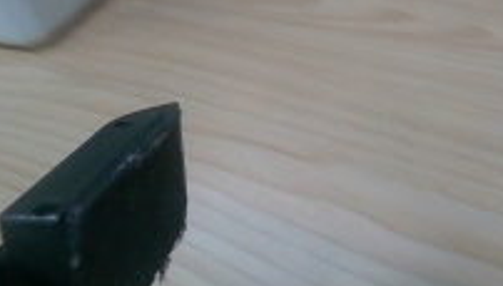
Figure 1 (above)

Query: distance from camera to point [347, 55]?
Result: 23.5 cm.
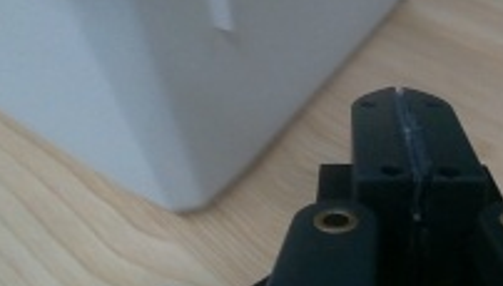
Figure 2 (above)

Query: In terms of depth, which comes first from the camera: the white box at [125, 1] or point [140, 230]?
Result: The white box at [125, 1].
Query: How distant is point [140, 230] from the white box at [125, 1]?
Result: 8.8 cm.
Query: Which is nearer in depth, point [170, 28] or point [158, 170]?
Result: Point [170, 28].
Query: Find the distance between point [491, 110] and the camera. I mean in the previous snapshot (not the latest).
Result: 19.9 cm.
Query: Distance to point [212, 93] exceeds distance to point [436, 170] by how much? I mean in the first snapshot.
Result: 4.8 cm.
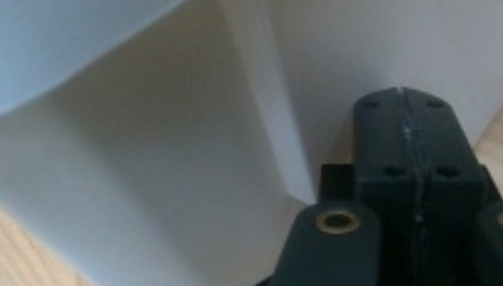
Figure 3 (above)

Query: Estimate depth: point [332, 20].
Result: 8.4 cm.
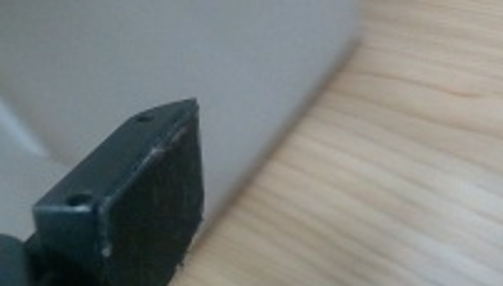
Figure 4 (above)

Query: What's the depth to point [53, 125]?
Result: 11.8 cm.
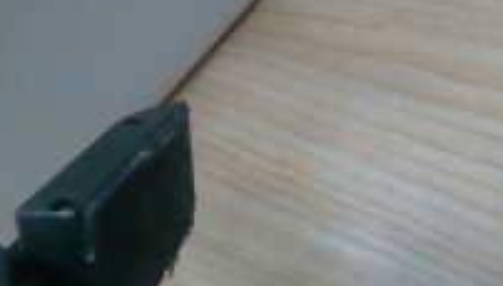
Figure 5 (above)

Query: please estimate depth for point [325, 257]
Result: 14.5 cm.
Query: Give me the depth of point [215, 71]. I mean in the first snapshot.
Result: 24.4 cm.
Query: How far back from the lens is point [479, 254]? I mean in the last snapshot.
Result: 13.1 cm.
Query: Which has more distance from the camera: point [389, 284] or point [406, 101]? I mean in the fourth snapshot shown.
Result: Point [406, 101].
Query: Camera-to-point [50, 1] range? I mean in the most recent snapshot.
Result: 15.0 cm.
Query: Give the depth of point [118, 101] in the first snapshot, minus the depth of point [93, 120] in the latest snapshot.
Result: 7.0 cm.
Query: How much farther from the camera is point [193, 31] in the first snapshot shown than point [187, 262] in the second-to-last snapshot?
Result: 9.1 cm.
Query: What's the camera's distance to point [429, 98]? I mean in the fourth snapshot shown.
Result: 18.7 cm.
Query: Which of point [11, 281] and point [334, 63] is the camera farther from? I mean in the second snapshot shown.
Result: Point [334, 63].
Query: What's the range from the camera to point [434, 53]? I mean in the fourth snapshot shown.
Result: 20.2 cm.
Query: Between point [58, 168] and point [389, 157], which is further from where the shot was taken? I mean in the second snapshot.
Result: Point [58, 168].
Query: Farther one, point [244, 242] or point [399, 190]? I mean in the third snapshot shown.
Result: Point [244, 242].
